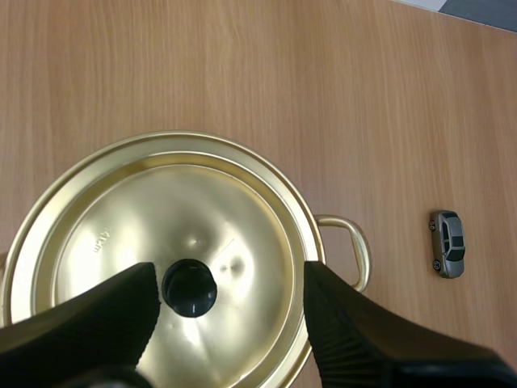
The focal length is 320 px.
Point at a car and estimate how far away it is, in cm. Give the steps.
Position in the image: (446, 225)
Endpoints: (444, 210), (451, 278)
Apparent size = sqrt((451 - 444)**2 + (278 - 210)**2) = 68 px
Physical size ~ 6.7 cm
Depth = focal length * physical size / apparent size = 320 * 6.7 / 68 = 31.5 cm
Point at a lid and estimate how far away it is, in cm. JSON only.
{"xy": [192, 204], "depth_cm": 17.8}
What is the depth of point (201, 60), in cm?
26.8
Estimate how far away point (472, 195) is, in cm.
34.8
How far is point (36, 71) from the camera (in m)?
0.225
